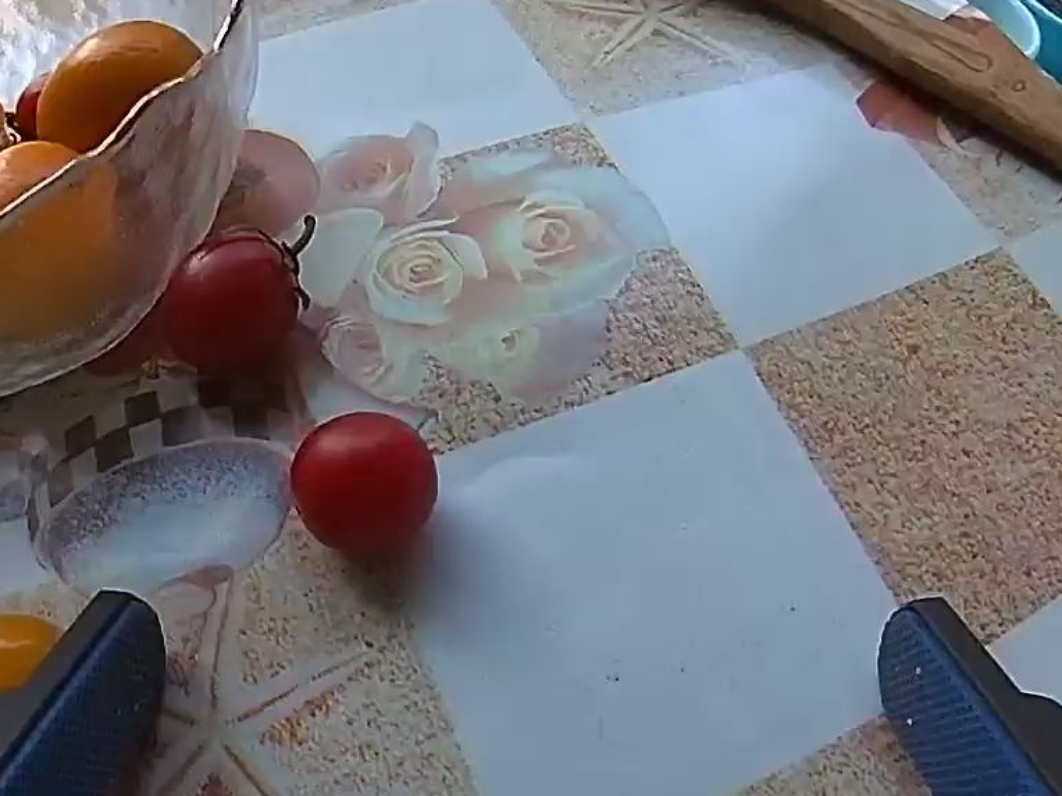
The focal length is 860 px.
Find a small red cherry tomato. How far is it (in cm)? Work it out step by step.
Location: (227, 311)
Edge pixels: (196, 370), (269, 237)
Size in pixels = sqrt((269 - 196)^2 + (370 - 237)^2) = 152 px
Real size: about 2.4 cm
Distance = focal length * real size / size in pixels = 860 * 2.4 / 152 = 13.6 cm
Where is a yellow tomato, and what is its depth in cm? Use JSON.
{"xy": [3, 650], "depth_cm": 9.7}
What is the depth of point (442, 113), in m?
0.18
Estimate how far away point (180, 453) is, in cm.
13.0
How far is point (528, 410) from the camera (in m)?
0.14
